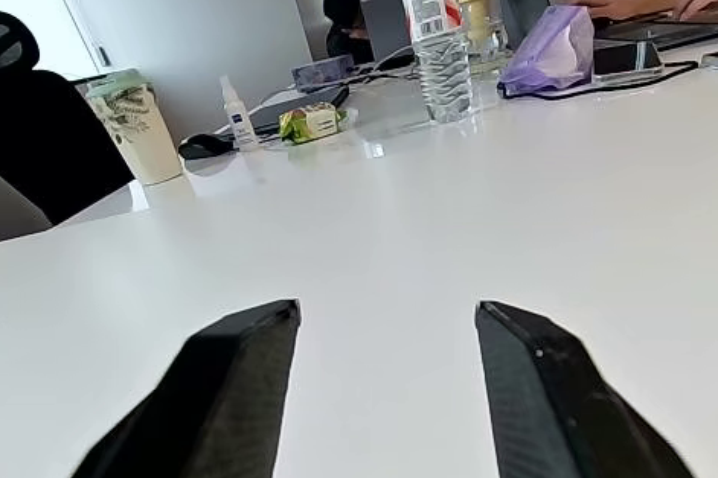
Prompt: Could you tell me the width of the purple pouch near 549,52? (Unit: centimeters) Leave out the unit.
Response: 10.6

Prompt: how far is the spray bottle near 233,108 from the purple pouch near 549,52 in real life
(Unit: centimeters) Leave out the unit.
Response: 47.8

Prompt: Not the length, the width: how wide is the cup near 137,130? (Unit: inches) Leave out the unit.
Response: 3.0

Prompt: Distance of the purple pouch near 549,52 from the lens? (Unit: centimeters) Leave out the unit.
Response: 58.7

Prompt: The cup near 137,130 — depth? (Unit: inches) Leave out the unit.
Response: 25.3

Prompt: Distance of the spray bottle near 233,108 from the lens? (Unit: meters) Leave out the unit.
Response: 0.735

